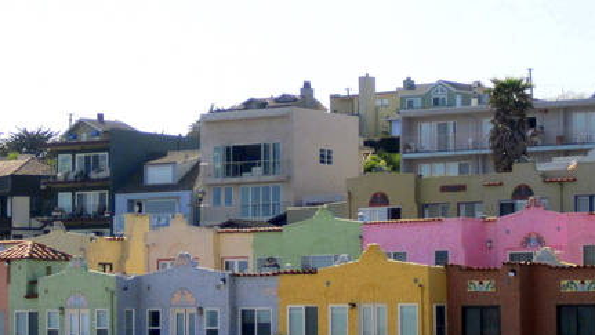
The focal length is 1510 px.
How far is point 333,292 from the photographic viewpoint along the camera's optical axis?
48559mm

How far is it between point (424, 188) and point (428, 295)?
2438 cm

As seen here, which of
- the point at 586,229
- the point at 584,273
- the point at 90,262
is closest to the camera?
the point at 584,273

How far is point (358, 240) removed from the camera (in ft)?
184

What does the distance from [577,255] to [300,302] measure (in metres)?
10.1

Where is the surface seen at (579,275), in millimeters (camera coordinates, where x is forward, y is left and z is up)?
(44776, -8283, -3167)

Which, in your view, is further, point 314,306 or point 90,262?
point 90,262

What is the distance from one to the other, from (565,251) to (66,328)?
58.5 feet

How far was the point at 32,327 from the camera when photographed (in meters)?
55.1

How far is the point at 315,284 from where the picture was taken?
49.1 metres

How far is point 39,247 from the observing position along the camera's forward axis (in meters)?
57.4

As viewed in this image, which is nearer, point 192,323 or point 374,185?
point 192,323

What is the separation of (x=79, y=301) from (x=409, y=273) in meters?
13.2

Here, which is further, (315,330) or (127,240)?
(127,240)

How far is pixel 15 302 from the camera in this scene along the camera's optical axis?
55506mm

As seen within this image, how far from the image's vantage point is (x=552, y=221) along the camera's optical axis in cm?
5325

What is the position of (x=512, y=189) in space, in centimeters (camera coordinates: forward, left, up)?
(6761, -958, -98)

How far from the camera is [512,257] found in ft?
175

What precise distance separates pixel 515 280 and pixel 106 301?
15.4 meters

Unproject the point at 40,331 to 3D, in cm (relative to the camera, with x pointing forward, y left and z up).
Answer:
(5473, 932, -597)

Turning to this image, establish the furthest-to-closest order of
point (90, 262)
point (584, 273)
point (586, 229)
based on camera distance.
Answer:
1. point (90, 262)
2. point (586, 229)
3. point (584, 273)

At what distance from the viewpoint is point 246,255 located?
5913 cm

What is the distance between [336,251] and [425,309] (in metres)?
10.4
